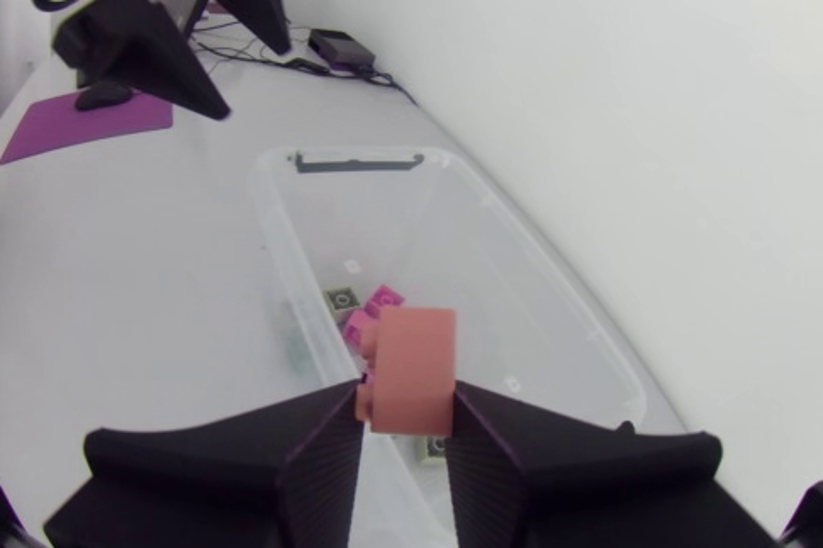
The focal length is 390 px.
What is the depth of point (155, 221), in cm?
39.2
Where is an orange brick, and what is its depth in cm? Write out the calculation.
Position in the image: (411, 360)
Opposite edges: (404, 306), (404, 435)
Apparent span = 435 - 306 = 129 px
Physical span: about 3.2 cm
Depth = focal length * physical span / apparent span = 390 * 3.2 / 129 = 9.7 cm
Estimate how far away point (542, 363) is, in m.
0.286
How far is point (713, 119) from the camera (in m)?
0.363
